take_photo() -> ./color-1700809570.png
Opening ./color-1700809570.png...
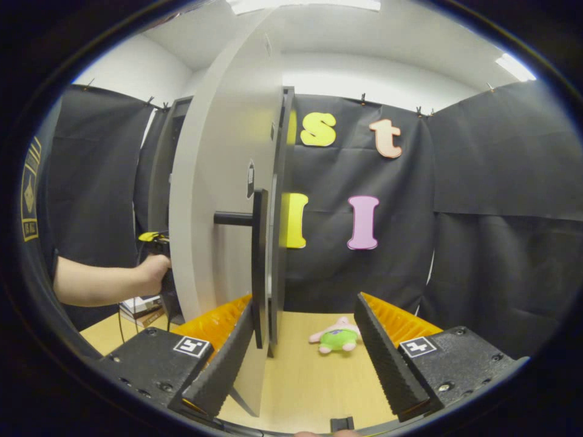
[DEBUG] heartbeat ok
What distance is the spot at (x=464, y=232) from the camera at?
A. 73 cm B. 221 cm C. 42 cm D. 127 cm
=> A
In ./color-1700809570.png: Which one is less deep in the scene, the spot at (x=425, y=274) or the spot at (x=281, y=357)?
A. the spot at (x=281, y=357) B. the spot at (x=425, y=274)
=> A
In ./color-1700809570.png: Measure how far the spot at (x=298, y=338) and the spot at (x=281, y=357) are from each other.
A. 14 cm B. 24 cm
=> A
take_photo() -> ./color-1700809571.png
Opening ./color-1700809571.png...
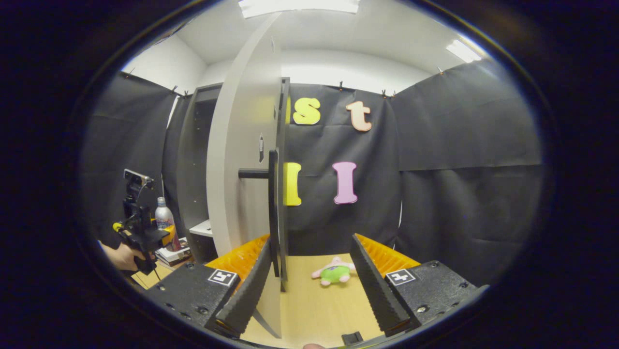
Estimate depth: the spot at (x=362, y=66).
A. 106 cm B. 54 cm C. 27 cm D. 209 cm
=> A
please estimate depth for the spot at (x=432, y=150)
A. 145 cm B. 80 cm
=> B
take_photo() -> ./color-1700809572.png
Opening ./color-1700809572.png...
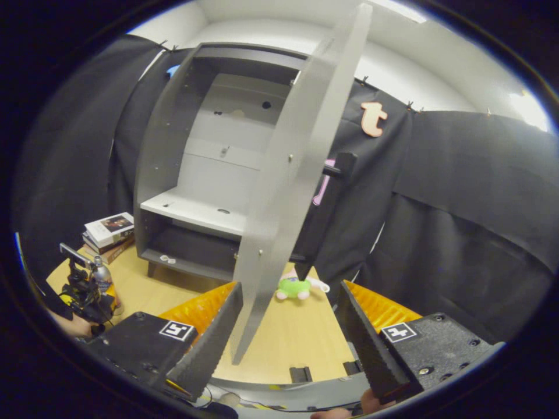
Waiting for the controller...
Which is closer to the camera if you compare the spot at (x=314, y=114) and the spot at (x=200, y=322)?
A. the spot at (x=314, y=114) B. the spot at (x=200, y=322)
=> B
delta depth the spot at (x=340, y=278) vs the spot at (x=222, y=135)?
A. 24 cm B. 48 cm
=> B
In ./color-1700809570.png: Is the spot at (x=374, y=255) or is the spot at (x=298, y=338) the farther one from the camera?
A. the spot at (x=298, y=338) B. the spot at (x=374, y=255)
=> B
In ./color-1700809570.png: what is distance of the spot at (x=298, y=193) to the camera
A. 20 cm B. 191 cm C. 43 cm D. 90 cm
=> D
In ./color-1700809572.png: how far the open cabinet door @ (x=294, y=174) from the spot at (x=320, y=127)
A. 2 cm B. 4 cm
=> B
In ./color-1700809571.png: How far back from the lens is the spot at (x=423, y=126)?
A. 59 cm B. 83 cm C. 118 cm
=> B
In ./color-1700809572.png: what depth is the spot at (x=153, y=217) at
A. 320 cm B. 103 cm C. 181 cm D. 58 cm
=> D
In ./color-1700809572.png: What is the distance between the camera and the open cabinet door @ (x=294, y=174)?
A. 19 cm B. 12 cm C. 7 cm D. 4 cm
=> B
